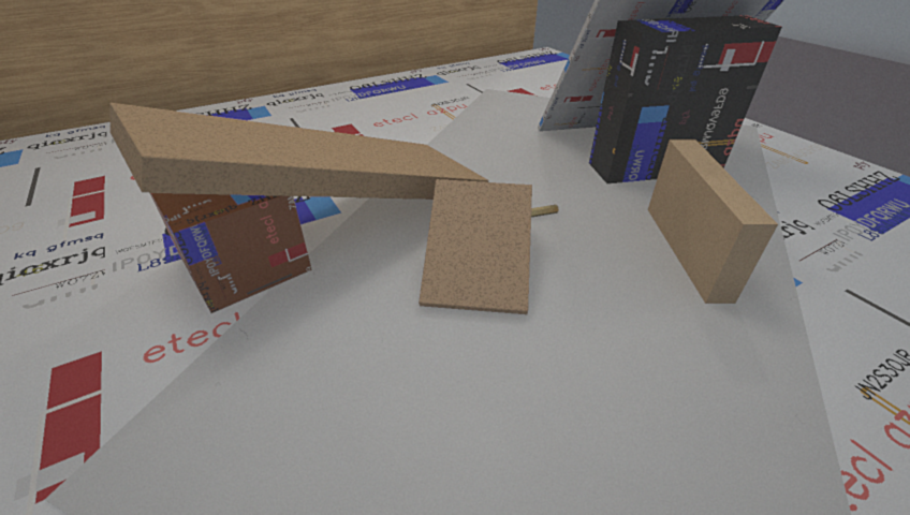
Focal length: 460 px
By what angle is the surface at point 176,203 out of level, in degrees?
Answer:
0 deg
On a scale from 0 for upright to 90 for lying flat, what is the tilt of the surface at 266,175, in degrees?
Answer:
0 deg
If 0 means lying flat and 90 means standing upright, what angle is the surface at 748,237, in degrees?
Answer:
90 deg
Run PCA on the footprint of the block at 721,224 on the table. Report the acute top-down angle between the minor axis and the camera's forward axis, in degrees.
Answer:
90 deg
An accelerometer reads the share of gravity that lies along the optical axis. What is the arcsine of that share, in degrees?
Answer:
39 deg
